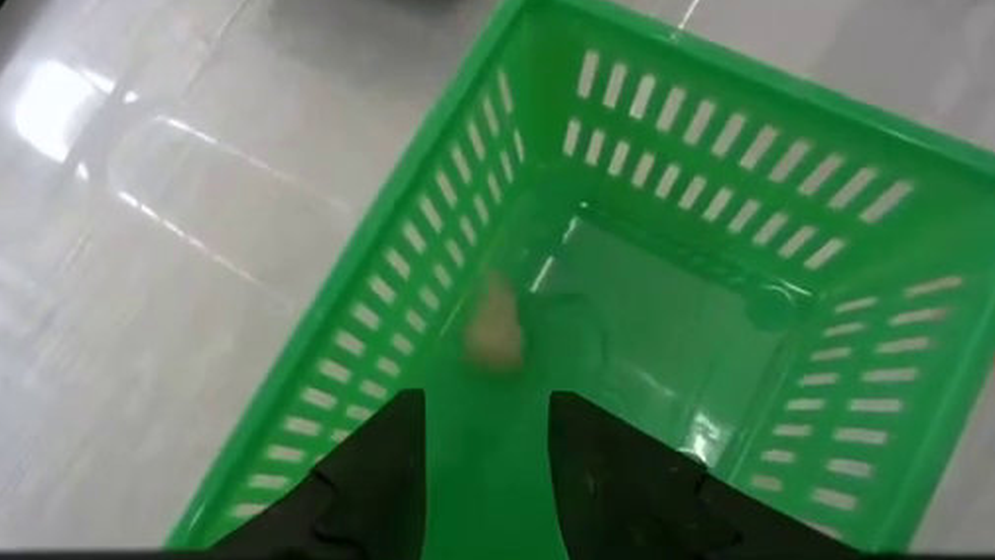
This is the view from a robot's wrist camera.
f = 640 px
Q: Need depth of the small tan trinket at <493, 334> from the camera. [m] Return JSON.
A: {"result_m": 0.172}
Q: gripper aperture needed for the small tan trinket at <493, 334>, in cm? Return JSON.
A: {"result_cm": 1.4}
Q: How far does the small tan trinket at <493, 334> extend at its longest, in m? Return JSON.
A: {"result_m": 0.027}
